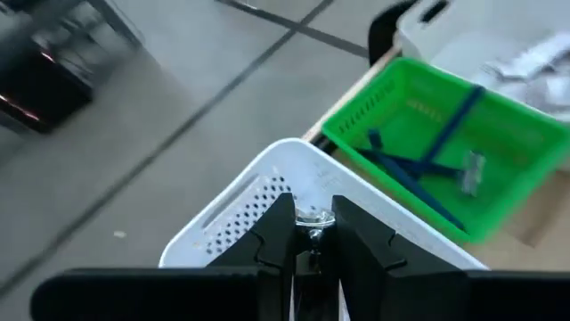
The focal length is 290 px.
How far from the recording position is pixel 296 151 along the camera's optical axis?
23.1 centimetres

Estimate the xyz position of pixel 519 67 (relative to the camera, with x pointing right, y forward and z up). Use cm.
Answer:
(23.1, 28.2, 9.5)

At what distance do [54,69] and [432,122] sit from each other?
2.568 meters

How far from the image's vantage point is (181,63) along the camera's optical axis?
87.09 inches

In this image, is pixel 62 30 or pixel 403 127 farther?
pixel 62 30

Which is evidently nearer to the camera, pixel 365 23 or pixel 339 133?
pixel 339 133

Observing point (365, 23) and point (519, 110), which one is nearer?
point (519, 110)

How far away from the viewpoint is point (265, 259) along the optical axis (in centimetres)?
6.1

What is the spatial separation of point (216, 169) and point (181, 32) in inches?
62.70

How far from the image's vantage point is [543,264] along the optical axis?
8.26 inches

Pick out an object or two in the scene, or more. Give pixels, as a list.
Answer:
- small silvery tube [313, 218]

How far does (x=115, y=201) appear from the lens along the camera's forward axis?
1.638 meters

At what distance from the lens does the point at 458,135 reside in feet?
0.896

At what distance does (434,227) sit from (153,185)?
1.642m

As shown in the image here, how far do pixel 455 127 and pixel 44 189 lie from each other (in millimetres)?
2429

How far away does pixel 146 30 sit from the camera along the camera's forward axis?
269.4 centimetres

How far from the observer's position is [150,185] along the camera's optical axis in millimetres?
1618

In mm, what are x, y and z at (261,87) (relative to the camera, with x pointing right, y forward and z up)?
(-158, 1779, 463)
